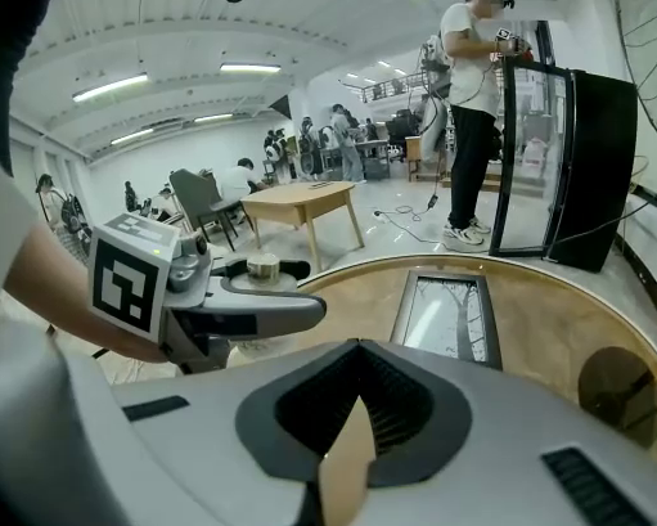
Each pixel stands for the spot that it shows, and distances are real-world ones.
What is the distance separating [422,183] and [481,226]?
6.587ft

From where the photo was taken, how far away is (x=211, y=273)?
7.14 inches

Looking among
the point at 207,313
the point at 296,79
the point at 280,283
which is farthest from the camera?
the point at 296,79

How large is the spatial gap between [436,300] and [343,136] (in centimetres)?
379.1

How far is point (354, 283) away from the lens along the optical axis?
341 millimetres

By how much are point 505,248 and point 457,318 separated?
103.4 cm

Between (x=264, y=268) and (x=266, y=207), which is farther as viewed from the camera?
(x=266, y=207)

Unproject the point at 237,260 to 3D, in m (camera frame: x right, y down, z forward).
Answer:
(-0.101, -0.002, 0.209)

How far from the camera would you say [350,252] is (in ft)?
4.367

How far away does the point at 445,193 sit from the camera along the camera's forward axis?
6.959ft

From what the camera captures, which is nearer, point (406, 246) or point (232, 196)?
point (406, 246)

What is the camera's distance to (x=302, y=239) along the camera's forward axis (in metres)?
1.694

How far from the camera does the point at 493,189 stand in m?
1.882

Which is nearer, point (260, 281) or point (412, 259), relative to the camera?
point (260, 281)

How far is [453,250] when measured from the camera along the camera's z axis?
3.487 feet

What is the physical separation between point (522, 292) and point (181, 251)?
0.436m

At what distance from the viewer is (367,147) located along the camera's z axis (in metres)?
3.431

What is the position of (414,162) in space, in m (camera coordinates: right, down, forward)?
(1.489, -1.780, 2.936)

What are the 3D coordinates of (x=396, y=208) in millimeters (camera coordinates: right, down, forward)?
(710, -569, 1899)

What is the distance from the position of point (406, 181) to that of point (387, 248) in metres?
2.434

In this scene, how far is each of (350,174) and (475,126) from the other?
10.157ft

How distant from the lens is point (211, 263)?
191 millimetres

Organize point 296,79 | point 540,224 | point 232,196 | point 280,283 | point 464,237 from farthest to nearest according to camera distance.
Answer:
point 296,79 > point 232,196 > point 464,237 > point 540,224 > point 280,283
